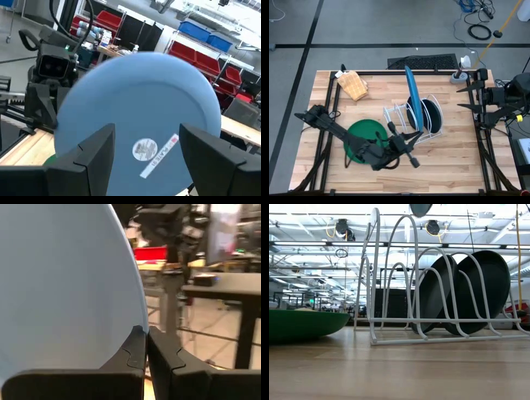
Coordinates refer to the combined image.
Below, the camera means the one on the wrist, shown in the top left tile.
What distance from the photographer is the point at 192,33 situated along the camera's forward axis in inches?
134.97

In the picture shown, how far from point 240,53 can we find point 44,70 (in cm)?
545.3

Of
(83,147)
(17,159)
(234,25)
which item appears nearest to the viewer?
(83,147)

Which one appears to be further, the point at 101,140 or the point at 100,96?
the point at 100,96

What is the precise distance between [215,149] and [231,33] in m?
5.234

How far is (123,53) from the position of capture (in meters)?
2.629

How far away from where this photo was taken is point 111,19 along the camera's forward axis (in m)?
4.262

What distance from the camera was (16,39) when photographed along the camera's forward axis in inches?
179.80

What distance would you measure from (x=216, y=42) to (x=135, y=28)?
1918mm

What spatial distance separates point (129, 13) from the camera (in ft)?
14.734

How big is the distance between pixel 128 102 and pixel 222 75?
474.9 cm

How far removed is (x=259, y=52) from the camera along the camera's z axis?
4.608m

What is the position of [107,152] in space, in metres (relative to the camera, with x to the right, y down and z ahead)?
(-0.012, 0.028, 0.089)

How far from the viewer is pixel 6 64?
3111 millimetres

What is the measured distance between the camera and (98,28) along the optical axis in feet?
8.347

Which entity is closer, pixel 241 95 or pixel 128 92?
pixel 128 92

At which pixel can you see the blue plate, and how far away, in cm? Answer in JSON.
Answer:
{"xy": [139, 109], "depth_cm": 24.1}

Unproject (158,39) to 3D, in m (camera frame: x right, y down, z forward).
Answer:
(0.647, -1.350, 4.063)
